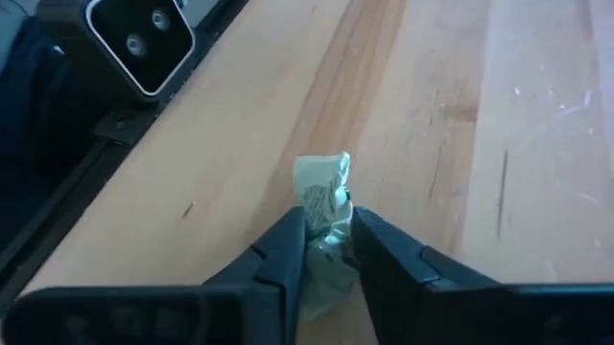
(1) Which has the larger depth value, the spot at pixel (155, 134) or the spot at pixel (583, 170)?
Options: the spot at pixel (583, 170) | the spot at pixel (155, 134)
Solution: the spot at pixel (155, 134)
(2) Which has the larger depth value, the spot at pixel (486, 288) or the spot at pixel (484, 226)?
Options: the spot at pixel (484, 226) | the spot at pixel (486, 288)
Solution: the spot at pixel (484, 226)
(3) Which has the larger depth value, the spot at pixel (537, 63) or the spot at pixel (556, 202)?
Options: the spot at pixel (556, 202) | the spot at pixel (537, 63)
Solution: the spot at pixel (537, 63)
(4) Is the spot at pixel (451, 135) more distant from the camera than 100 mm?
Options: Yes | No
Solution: Yes
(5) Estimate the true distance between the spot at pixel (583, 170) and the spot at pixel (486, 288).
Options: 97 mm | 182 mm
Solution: 97 mm
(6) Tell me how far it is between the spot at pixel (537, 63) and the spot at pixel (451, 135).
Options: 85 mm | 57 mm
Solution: 57 mm
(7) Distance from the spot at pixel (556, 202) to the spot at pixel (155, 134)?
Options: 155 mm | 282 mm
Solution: 155 mm
